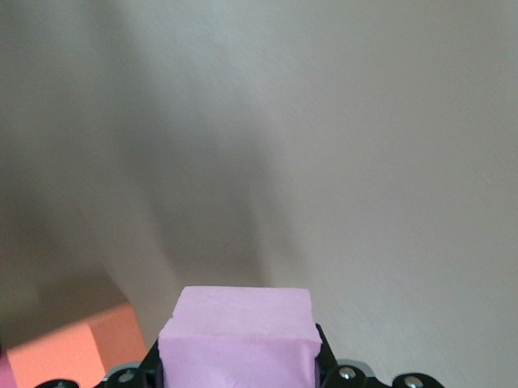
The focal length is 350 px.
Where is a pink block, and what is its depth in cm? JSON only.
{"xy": [239, 346], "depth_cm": 12.8}
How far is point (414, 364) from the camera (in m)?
0.27
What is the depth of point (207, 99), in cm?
29.5
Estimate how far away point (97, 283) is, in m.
0.29
